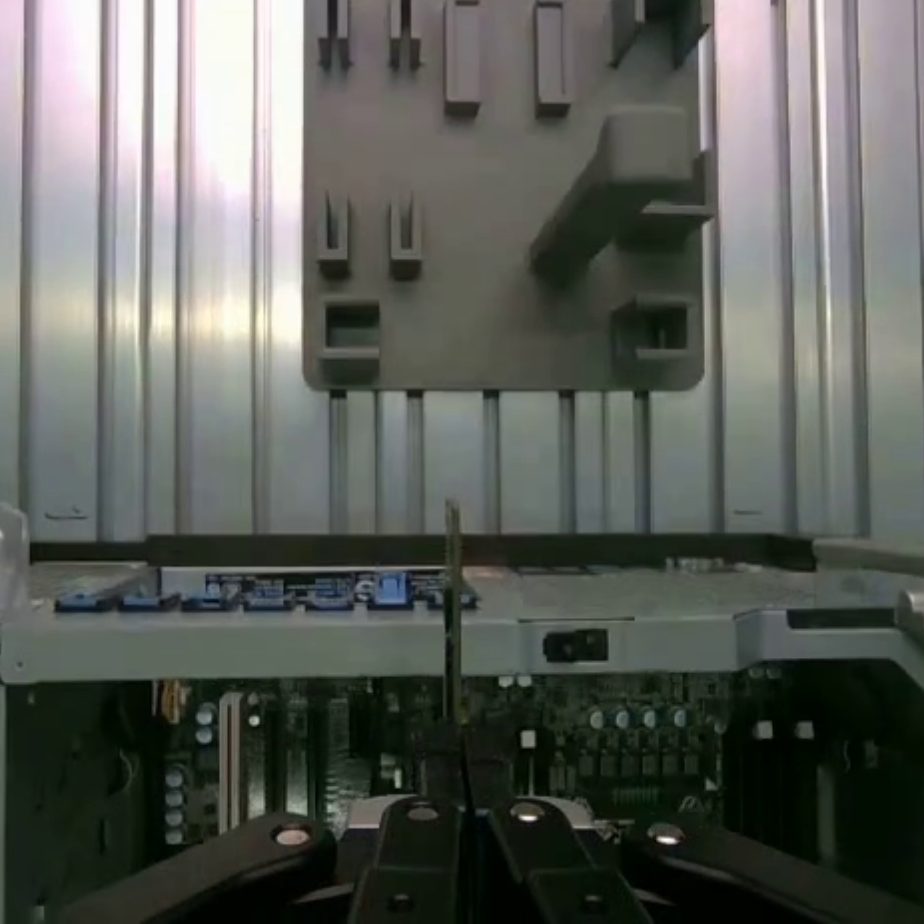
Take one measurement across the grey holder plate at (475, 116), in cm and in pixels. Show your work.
Real span ≈ 20.0 cm
Opposite edges: (304, 178), (711, 178)
Apparent span = 711 - 304 = 407 px
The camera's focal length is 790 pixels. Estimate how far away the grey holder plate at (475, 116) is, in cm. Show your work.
Depth = focal length · real span / apparent span = 790 · 20.0 / 407 = 38.8 cm
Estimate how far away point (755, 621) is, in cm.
25.2
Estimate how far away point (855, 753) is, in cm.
36.2
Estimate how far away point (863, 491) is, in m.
0.417
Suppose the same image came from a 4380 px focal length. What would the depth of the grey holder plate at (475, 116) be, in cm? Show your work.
Depth = focal length · real span / apparent span = 4380 · 20.0 / 407 = 215.2 cm
